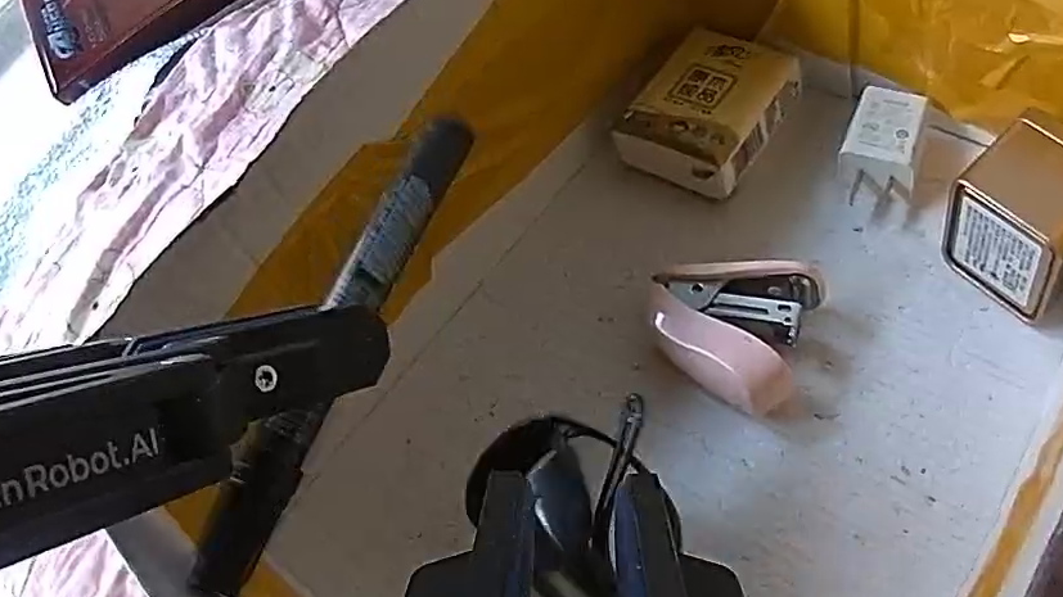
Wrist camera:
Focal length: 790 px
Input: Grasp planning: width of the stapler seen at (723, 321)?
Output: About 4.7cm across.
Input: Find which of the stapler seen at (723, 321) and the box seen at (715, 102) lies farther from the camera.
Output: I'd go with the box.
